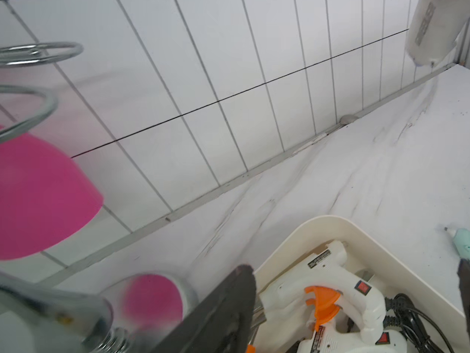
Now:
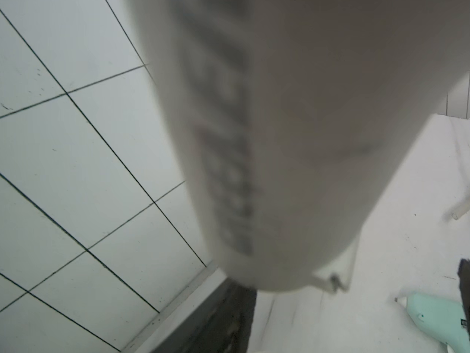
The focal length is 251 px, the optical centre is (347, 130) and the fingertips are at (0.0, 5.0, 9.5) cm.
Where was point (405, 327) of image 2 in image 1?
[447, 251]
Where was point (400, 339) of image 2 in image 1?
[441, 258]
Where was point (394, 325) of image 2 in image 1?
[438, 246]
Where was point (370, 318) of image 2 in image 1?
[418, 234]
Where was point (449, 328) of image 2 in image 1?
out of view
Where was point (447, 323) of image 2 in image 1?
out of view
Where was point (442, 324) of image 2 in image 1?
out of view
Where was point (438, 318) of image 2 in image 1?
out of view
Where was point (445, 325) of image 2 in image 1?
out of view
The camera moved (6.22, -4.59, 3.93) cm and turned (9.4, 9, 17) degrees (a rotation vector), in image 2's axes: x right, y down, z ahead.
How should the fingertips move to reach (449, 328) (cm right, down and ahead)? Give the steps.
Match in image 1: out of view, so can't triangulate
Depth ≈ 28.1 cm
Right of the camera ≈ 11.4 cm
Down from the camera ≈ 20.8 cm
From the fingertips = (right, down, depth) − fingertips = (11.4, 20.8, 28.1) − (0.0, 5.0, 9.5) = (11.4, 15.8, 18.6) cm
Would the fingertips close on that exact spot? no
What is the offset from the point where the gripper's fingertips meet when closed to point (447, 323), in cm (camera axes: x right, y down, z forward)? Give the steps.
Match in image 1: out of view, so can't triangulate
Depth ≈ 28.4 cm
Right of the camera ≈ 11.3 cm
Down from the camera ≈ 20.5 cm
From the fingertips = (right, down, depth) − fingertips = (11.3, 20.5, 28.4) − (0.0, 5.0, 9.5) = (11.3, 15.5, 18.9) cm
Would the fingertips close on that exact spot? no
